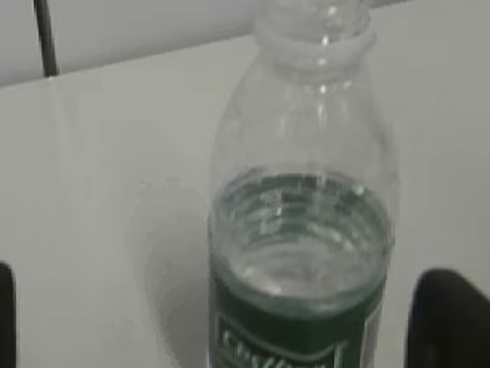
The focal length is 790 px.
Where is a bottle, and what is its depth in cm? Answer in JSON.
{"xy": [304, 264], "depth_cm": 22.8}
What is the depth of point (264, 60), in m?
0.218
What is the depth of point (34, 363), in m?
0.311
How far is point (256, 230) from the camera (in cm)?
23.2
